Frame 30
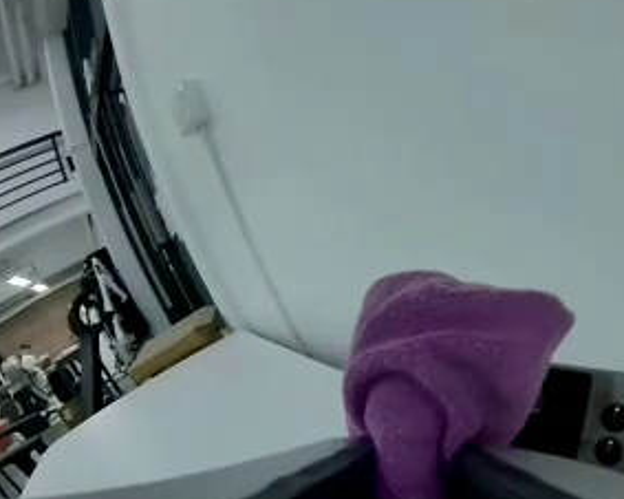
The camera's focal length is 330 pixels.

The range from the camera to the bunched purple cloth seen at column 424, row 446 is 3 inches.
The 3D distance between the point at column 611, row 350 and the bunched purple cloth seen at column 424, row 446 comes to 11 inches.
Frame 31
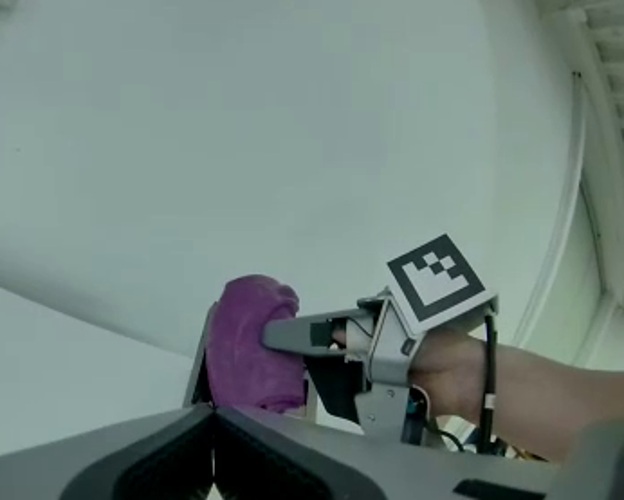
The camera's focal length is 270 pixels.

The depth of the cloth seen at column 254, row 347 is 10 inches.
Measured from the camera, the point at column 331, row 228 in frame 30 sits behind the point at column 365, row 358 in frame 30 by 15 inches.
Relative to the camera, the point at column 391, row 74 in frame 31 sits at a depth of 24 inches.
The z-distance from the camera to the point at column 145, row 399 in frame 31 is 9 inches.
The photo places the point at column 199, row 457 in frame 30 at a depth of 15 inches.
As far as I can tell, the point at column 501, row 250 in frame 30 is 11 inches from the camera.
